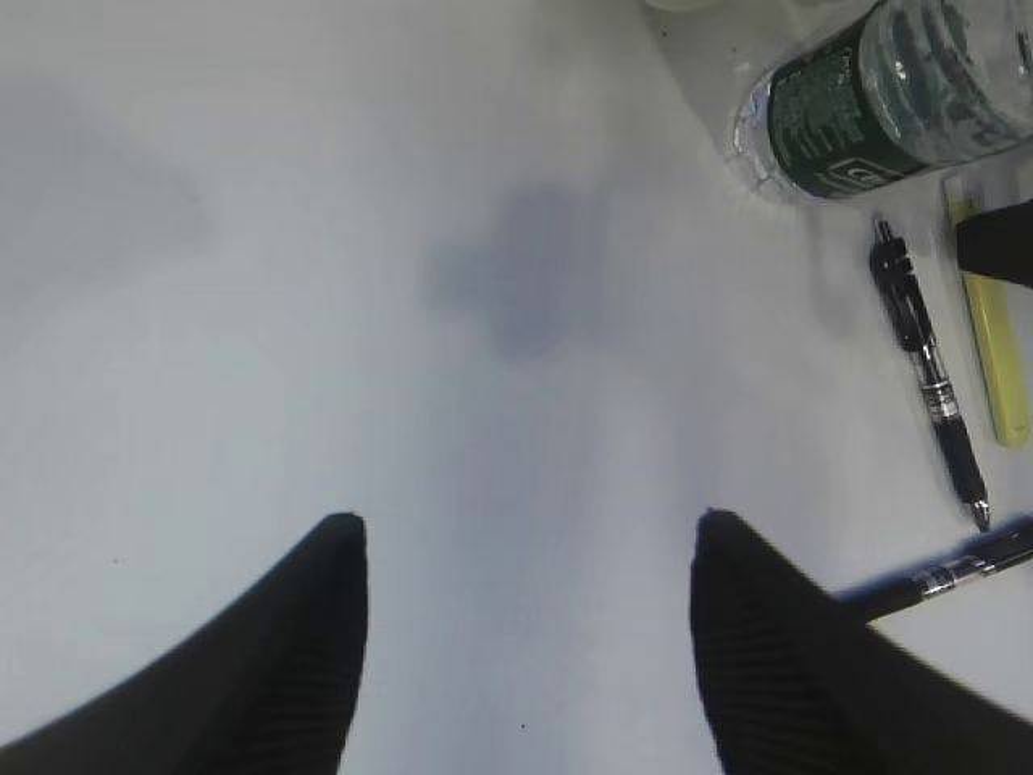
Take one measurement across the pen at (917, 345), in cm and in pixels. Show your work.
Real size ≈ 14.5 cm
Endpoints: (876, 222), (978, 528)
Size in pixels = √((978 − 876)² + (528 − 222)²) = 323 px
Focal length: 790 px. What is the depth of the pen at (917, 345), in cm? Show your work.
Distance from the camera = focal length × real size ÷ size in pixels = 790 × 14.5 ÷ 323 = 35.5 cm
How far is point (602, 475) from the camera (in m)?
0.312
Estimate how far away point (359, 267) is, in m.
0.286
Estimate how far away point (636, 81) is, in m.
0.318
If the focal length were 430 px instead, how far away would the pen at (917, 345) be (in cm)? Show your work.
Distance from the camera = focal length × real size ÷ size in pixels = 430 × 14.5 ÷ 323 = 19.3 cm
